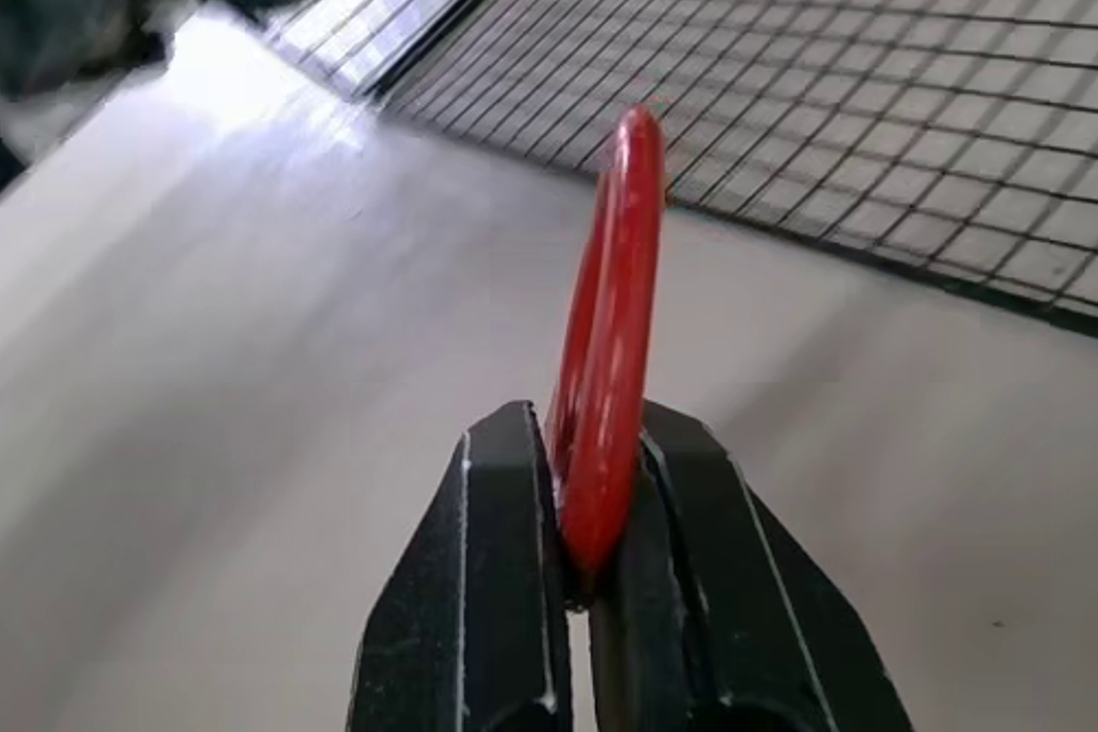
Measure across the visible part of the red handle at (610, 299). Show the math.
Physical size ≈ 4.0 cm
Edges: (575, 565), (637, 108)
Size in the image = √((637 - 575)² + (565 - 108)²) = 461 px
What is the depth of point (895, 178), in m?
0.194
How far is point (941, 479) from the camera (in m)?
0.147
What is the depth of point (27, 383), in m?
0.381
